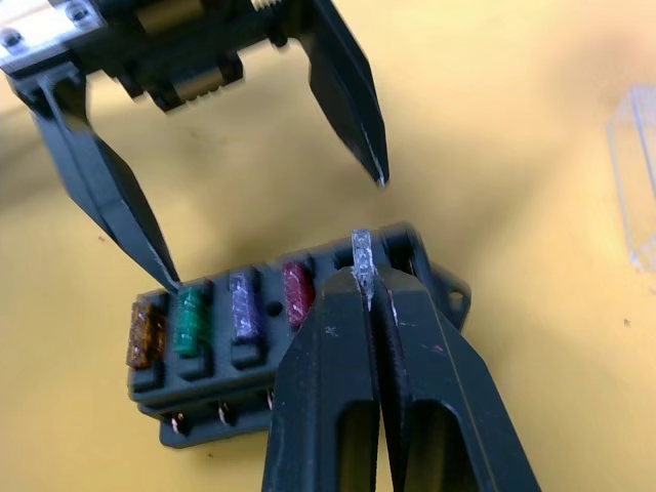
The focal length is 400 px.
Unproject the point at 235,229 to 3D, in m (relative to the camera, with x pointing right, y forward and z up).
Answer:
(-0.042, 0.182, 0.005)

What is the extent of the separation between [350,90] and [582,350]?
0.397 feet

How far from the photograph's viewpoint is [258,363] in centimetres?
11.1

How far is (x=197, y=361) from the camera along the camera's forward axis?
4.45 inches

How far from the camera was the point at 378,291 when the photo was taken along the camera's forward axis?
3.13 inches

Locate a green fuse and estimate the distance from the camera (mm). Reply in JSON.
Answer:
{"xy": [190, 322], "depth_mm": 117}

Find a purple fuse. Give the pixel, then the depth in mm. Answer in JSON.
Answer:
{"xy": [243, 308], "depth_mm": 117}

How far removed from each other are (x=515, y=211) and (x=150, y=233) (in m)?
0.147

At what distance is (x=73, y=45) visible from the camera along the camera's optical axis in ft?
0.385

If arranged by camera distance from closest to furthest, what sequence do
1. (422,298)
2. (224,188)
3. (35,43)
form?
(422,298), (35,43), (224,188)

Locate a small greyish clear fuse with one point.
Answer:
[361, 256]

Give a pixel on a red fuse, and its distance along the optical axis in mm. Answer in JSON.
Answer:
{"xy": [296, 290], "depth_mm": 119}

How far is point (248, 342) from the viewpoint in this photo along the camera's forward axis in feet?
0.370

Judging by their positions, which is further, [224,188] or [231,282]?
[224,188]

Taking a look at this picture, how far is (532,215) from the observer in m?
0.175

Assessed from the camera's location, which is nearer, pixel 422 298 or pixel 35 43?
pixel 422 298

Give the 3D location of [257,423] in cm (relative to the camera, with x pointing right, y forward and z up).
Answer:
(-2.1, 12.1, -5.5)

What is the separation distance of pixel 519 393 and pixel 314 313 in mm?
99

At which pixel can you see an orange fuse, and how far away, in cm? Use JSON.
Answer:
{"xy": [144, 333], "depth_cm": 11.9}

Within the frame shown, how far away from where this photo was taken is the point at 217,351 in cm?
11.7

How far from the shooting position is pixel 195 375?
112mm
